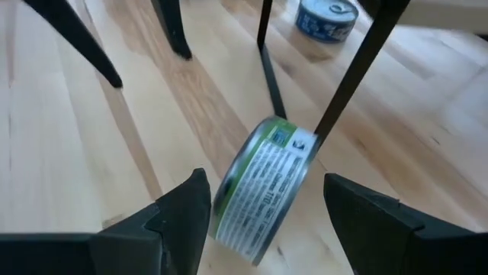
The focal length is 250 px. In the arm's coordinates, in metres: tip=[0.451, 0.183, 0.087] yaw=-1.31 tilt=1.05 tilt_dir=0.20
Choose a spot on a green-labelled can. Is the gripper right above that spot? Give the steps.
Green-labelled can: pixel (263, 183)
Spot straight below the gripper: (271, 183)
Offset right in the picture ≈ -0.003 m
Offset up in the picture ≈ 0.000 m
Picture right, in the arm's axes = (cos(yaw), sin(yaw)) = (cos(-1.31), sin(-1.31)) = (0.258, -0.966)
Picture up, in the arm's axes = (-sin(yaw), cos(yaw)) = (0.966, 0.258)
Move = offset right * picture right + offset up * picture up = -0.003 * (0.258, -0.966) + 0.000 * (0.966, 0.258) = (-0.001, 0.003) m
Goal = tip + move = (0.451, 0.183) + (-0.001, 0.003) = (0.450, 0.186) m
Distance to move = sqrt((-0.001)^2 + 0.003^2) = 0.003 m
Lined up (within 0.02 m)? 0.003 < 0.02, so yes
